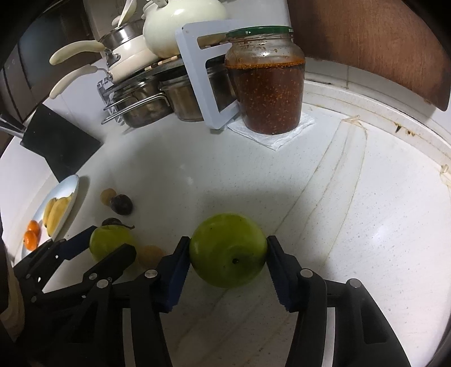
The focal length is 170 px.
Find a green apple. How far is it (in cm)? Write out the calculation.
Position in the image: (227, 246)
Edge pixels: (189, 244), (265, 256)
Apparent size = √((265 - 189)² + (256 - 244)²) = 77 px
Physical size ≈ 4.6 cm
Depth = focal length × physical size / apparent size = 170 × 4.6 / 77 = 10.2 cm
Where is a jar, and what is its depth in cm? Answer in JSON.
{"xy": [265, 65], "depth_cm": 14.3}
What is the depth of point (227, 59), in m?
0.17
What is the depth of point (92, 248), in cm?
11.7
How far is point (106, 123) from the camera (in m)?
0.43
